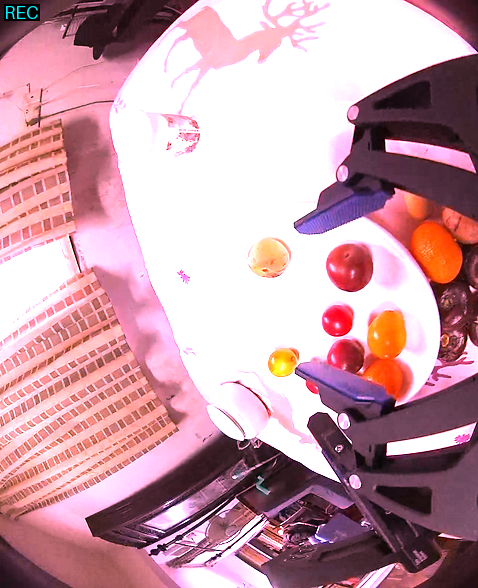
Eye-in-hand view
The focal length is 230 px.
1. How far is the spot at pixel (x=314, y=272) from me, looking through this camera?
It's roughly 22.2 centimeters from the lens.
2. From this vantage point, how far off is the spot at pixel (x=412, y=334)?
Approximately 16.3 centimeters.
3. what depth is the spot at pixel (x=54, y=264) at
Estimated at 66.0 centimeters.
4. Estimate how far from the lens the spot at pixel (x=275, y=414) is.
About 42.4 centimeters from the camera.
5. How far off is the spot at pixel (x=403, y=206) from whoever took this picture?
13.4 centimeters or so.
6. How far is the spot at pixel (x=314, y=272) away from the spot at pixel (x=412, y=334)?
Approximately 11.9 centimeters.
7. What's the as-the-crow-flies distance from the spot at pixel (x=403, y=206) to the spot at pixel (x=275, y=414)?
Close to 43.4 centimeters.
